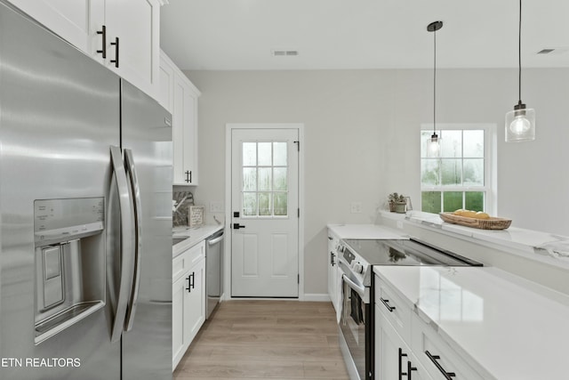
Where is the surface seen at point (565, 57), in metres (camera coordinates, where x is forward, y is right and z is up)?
(3.35, 3.01, 1.42)

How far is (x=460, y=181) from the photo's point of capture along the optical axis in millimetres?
3734

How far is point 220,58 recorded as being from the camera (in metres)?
3.40

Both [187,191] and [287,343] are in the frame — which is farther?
[187,191]

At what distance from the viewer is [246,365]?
231 centimetres

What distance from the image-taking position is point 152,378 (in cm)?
130

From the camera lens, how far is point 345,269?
216 cm

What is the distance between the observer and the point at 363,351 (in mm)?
1716

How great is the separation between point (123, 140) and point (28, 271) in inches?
21.0

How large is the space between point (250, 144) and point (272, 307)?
6.17 ft

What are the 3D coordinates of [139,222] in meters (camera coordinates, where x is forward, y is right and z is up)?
(1.09, -0.50, -0.11)

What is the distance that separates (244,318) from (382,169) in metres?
2.25

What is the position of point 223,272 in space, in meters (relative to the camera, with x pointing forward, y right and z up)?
(3.67, -0.71, -0.97)

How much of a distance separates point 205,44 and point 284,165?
151 centimetres

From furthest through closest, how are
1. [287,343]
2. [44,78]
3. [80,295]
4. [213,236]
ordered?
[213,236] > [287,343] > [80,295] > [44,78]

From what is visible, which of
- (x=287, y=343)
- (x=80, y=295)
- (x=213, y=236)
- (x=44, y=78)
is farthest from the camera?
(x=213, y=236)

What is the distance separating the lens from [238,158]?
147 inches

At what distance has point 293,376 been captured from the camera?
2168 millimetres

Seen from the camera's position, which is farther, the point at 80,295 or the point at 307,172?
the point at 307,172

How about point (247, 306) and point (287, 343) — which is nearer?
point (287, 343)

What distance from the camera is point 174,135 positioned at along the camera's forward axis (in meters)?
2.91

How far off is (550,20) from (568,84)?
145 cm

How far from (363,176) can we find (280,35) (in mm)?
1787
